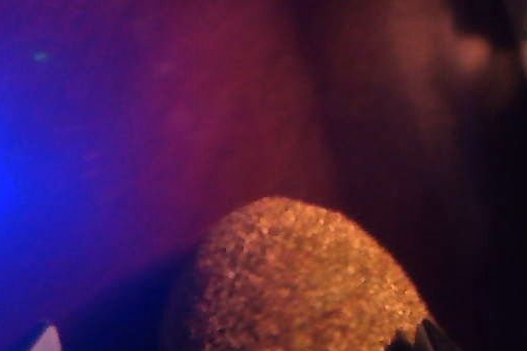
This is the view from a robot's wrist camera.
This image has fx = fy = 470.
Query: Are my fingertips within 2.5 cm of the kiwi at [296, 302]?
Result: yes
